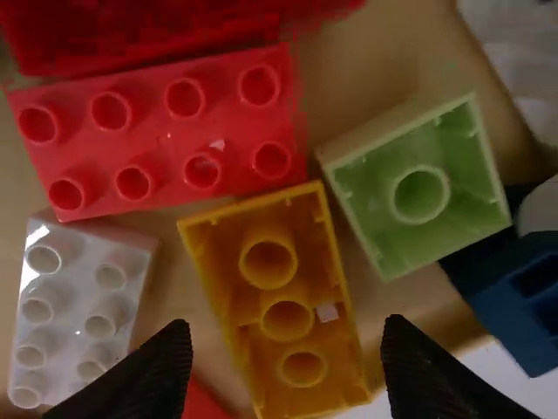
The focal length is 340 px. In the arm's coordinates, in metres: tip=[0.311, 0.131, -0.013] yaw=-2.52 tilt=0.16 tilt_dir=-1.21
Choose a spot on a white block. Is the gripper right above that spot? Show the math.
White block: at (74, 305)
Where the gripper would land: (288, 336)
Offset right in the picture ≈ -0.059 m
Offset up in the picture ≈ 0.008 m
Picture right, in the arm's axes = (cos(yaw), sin(yaw)) = (cos(-2.52), sin(-2.52)) = (-0.813, -0.582)
Picture up, in the arm's axes = (-sin(yaw), cos(yaw)) = (0.582, -0.813)
Move = offset right · picture right + offset up · picture up = -0.059 · (-0.813, -0.582) + 0.008 · (0.582, -0.813) = (0.053, 0.028) m
Target = tip + move = (0.311, 0.131) + (0.053, 0.028) = (0.364, 0.159) m
Distance to move = √(0.053² + 0.028²) = 0.060 m
Lined up (within 0.02 m)? 0.060 ≥ 0.02, so no
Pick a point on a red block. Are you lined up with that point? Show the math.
Red block: at (166, 132)
Where the gripper would land: (288, 336)
Offset right in the picture ≈ -0.028 m
Offset up in the picture ≈ 0.056 m
Picture right, in the arm's axes = (cos(yaw), sin(yaw)) = (cos(-2.52), sin(-2.52)) = (-0.813, -0.582)
Picture up, in the arm's axes = (-sin(yaw), cos(yaw)) = (0.582, -0.813)
Move = offset right · picture right + offset up · picture up = -0.028 · (-0.813, -0.582) + 0.056 · (0.582, -0.813) = (0.055, -0.029) m
Target = tip + move = (0.311, 0.131) + (0.055, -0.029) = (0.366, 0.102) m
Distance to move = √(0.055² + (-0.029)²) = 0.062 m
Lined up (within 0.02 m)? 0.062 ≥ 0.02, so no
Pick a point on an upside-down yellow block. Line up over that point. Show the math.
Upside-down yellow block: at (297, 318)
Where the gripper would land: (288, 336)
Offset right in the picture ≈ 0.003 m
Offset up in the picture ≈ 0.009 m
Picture right, in the arm's axes = (cos(yaw), sin(yaw)) = (cos(-2.52), sin(-2.52)) = (-0.813, -0.582)
Picture up, in the arm's axes = (-sin(yaw), cos(yaw)) = (0.582, -0.813)
Move = offset right · picture right + offset up · picture up = 0.003 · (-0.813, -0.582) + 0.009 · (0.582, -0.813) = (0.003, -0.009) m
Target = tip + move = (0.311, 0.131) + (0.003, -0.009) = (0.314, 0.122) m
Distance to move = √(0.003² + (-0.009)²) = 0.009 m
Already lined up (within 0.02 m)? 0.009 < 0.02, so yes
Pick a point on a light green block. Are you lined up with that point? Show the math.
Light green block: at (420, 187)
Where the gripper would land: (288, 336)
Offset right in the picture ≈ 0.031 m
Offset up in the picture ≈ 0.043 m
Picture right, in the arm's axes = (cos(yaw), sin(yaw)) = (cos(-2.52), sin(-2.52)) = (-0.813, -0.582)
Picture up, in the arm's axes = (-sin(yaw), cos(yaw)) = (0.582, -0.813)
Move = offset right · picture right + offset up · picture up = 0.031 · (-0.813, -0.582) + 0.043 · (0.582, -0.813) = (0.000, -0.053) m
Target = tip + move = (0.311, 0.131) + (0.000, -0.053) = (0.311, 0.078) m
Distance to move = √(0.000² + (-0.053)²) = 0.053 m
Lined up (within 0.02 m)? 0.053 ≥ 0.02, so no
